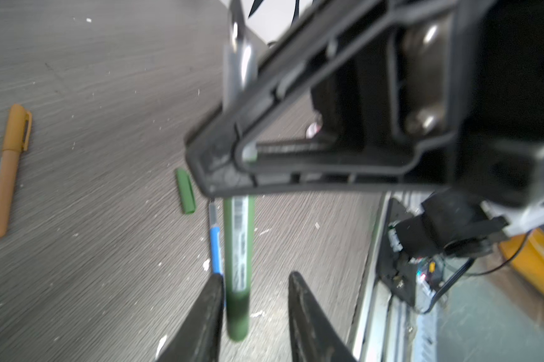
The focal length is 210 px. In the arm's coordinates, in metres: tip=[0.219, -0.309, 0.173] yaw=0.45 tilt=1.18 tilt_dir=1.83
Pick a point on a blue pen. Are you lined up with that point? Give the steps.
Blue pen: pixel (215, 231)
Where the gripper would land if it went straight down: (185, 320)
Offset right in the image ≈ 0.018 m
Offset up in the image ≈ 0.083 m
Image right, in the arm's axes = (cos(yaw), sin(yaw)) = (cos(0.45), sin(0.45)) = (0.900, 0.435)
Image up, in the arm's axes = (-sin(yaw), cos(yaw)) = (-0.435, 0.900)
Move = offset right × image right + offset up × image up = 0.018 × (0.900, 0.435) + 0.083 × (-0.435, 0.900) = (-0.020, 0.083) m
Target = tip + move = (0.219, -0.309) + (-0.020, 0.083) = (0.199, -0.226) m
Length of the move = √((-0.020)² + 0.083²) = 0.085 m
Lined up (within 0.02 m)? 0.085 ≥ 0.02, so no
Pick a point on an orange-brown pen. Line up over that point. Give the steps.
Orange-brown pen: pixel (13, 146)
Where the gripper would land if it went straight down: (185, 320)
Offset right in the image ≈ -0.198 m
Offset up in the image ≈ 0.131 m
Image right, in the arm's axes = (cos(yaw), sin(yaw)) = (cos(0.45), sin(0.45)) = (0.900, 0.435)
Image up, in the arm's axes = (-sin(yaw), cos(yaw)) = (-0.435, 0.900)
Move = offset right × image right + offset up × image up = -0.198 × (0.900, 0.435) + 0.131 × (-0.435, 0.900) = (-0.235, 0.032) m
Target = tip + move = (0.219, -0.309) + (-0.235, 0.032) = (-0.016, -0.277) m
Length of the move = √((-0.235)² + 0.032²) = 0.237 m
Lined up before moving (within 0.02 m)? 0.237 ≥ 0.02, so no
